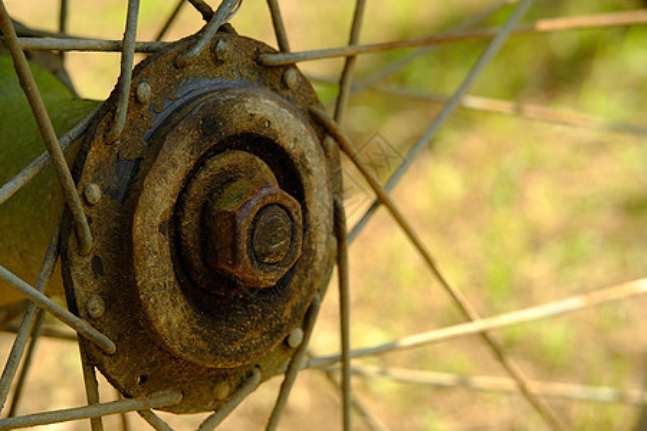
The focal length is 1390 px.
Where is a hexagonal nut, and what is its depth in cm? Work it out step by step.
Pixel: (252, 233)
Endpoints: (235, 183), (271, 286)
Size in pixels = √((271 − 235)² + (286 − 183)²) = 109 px
Real size ≈ 2.5 cm
Depth = focal length × real size / size in pixels = 1390 × 2.5 / 109 = 31.9 cm
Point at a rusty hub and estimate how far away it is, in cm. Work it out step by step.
Pixel: (204, 224)
Endpoints: (173, 408), (239, 38)
Size in pixels = √((239 − 173)² + (408 − 38)²) = 376 px
Real size ≈ 8.7 cm
Depth = focal length × real size / size in pixels = 1390 × 8.7 / 376 = 32.2 cm
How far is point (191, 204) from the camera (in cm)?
31.8
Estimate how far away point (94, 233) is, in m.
0.304
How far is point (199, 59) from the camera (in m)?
0.322
